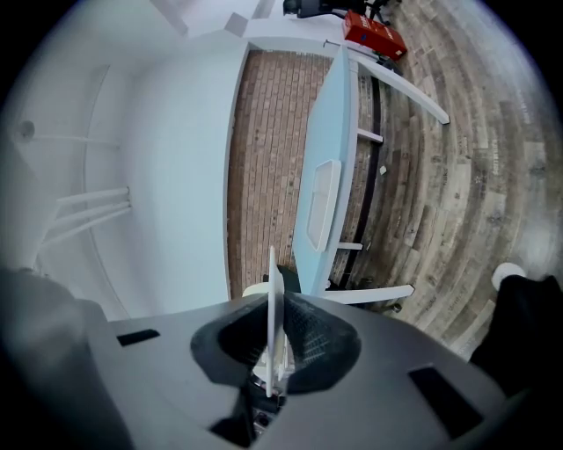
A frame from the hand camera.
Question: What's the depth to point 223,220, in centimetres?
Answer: 120.3 cm

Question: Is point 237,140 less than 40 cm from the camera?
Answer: nope

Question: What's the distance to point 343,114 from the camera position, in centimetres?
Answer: 34.1 cm

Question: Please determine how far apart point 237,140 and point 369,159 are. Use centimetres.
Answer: 129.1 cm

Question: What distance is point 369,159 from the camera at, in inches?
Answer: 43.0 in

